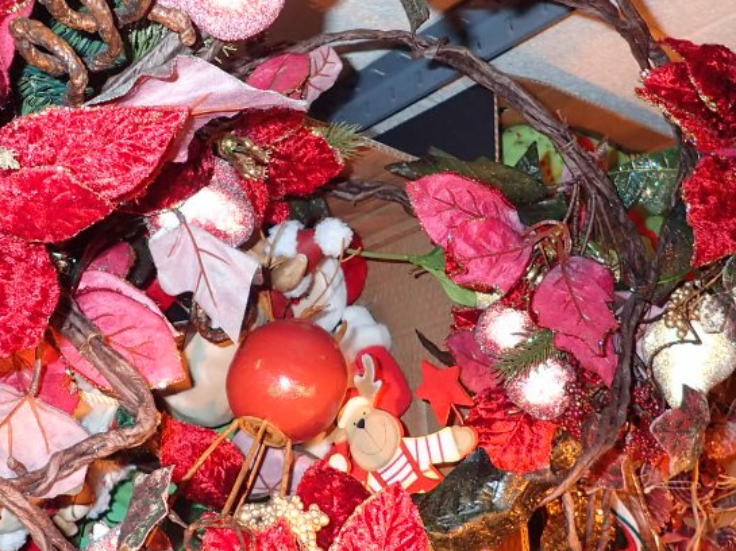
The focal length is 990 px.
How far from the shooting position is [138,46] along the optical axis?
21.1 inches

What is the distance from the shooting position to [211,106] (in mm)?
462

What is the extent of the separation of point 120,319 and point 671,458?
1.39ft

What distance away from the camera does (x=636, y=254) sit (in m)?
0.70

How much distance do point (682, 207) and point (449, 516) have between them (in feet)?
0.90

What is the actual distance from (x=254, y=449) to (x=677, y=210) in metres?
0.34

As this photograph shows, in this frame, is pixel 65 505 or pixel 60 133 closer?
pixel 60 133

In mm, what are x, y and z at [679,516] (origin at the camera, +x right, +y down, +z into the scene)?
(350, 271, 1138)

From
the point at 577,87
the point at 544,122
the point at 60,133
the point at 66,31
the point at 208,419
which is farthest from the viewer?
the point at 577,87

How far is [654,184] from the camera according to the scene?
33.0 inches

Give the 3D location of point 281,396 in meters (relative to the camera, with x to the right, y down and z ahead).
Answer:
(-0.06, 0.09, 0.73)

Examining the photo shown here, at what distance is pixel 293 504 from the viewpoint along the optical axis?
1.85 ft

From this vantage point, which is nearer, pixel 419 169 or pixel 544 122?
pixel 544 122

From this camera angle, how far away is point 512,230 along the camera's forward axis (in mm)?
714

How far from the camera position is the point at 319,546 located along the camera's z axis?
595mm

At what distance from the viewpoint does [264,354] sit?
74 centimetres

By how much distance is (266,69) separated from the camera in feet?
2.13

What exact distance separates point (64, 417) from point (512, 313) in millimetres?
317

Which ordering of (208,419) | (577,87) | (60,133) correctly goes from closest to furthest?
(60,133)
(208,419)
(577,87)

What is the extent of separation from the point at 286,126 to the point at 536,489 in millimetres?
313

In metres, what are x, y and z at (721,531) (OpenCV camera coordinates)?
(0.39, 0.29, 1.13)

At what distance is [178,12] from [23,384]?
27 centimetres

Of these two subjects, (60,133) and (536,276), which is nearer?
(60,133)
